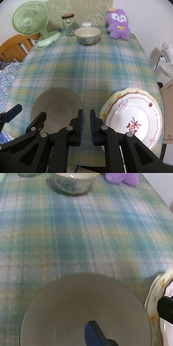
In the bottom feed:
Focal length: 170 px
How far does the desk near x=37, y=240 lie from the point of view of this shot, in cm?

30.3 cm.

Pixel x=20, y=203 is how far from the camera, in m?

0.360 m.

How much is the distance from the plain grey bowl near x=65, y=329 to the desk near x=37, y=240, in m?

0.194 m.

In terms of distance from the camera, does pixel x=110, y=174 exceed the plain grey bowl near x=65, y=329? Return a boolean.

True

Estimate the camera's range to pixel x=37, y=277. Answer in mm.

259 mm.

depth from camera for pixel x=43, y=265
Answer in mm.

275 mm.

